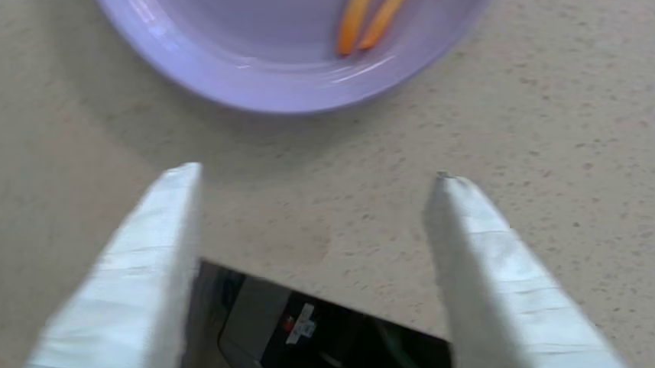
i need the depth for the spot at x=338, y=265
about 29.4 cm
Please give distance of the spot at x=637, y=8 from the spot at x=338, y=265.
about 19.3 cm
Can you tell how far the spot at x=79, y=30 is from the camera?
about 25.3 cm
